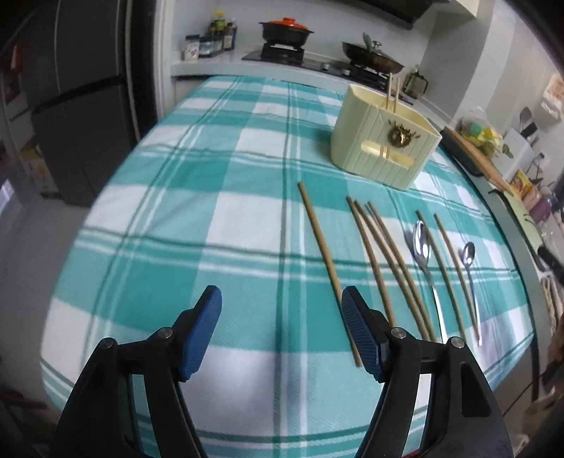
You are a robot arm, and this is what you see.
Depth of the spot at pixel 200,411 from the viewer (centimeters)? 11.5 cm
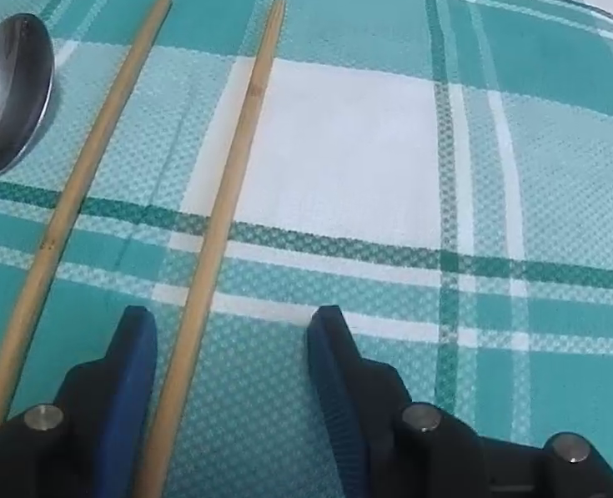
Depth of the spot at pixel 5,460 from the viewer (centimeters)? 5.9 cm
